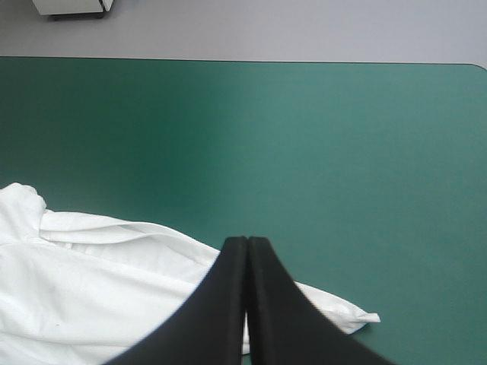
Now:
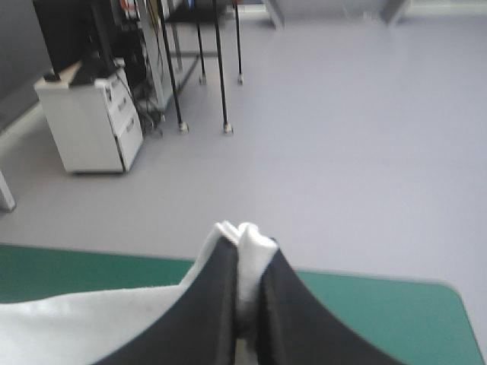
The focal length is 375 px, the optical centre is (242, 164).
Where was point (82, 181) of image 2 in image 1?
[60, 24]
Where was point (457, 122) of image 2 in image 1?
out of view
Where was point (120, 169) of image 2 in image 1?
[100, 10]
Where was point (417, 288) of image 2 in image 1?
[442, 80]
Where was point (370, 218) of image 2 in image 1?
[380, 50]
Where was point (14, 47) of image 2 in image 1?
out of view
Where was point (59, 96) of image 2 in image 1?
out of view
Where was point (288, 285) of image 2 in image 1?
on the gripper
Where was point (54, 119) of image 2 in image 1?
out of view
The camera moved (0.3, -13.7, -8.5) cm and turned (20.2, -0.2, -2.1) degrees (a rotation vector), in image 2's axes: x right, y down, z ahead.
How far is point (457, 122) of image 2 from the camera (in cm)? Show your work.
In image 1: out of view, so can't triangulate
Depth by eye ≈ 255.1 cm
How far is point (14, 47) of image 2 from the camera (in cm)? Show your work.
In image 1: out of view, so can't triangulate
Depth by eye ≈ 303.1 cm
